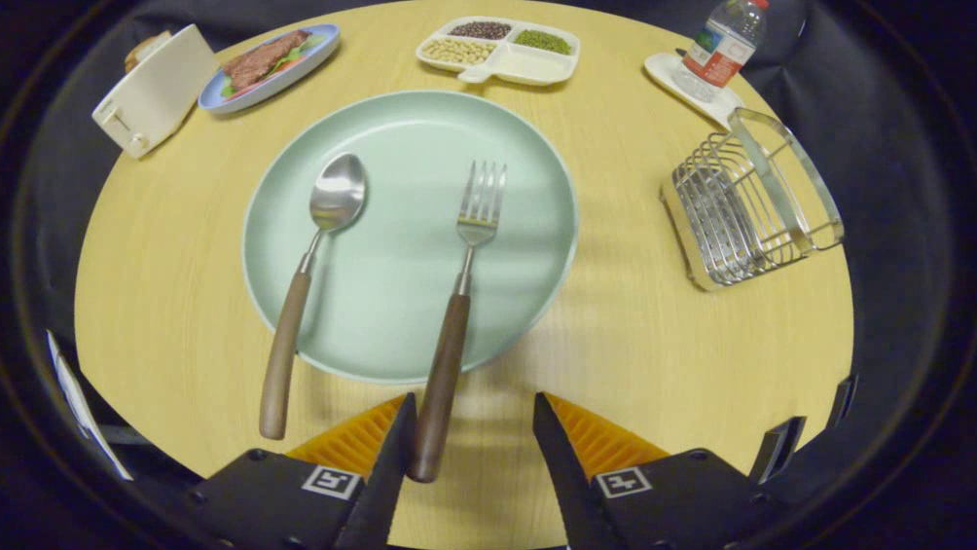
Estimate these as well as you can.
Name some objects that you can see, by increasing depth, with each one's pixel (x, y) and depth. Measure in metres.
- light green plate: [382, 285], 0.175 m
- spoon with wooden handle: [338, 195], 0.185 m
- fork with wooden handle: [478, 219], 0.189 m
- white divided tray: [509, 61], 0.245 m
- white tray: [661, 66], 0.269 m

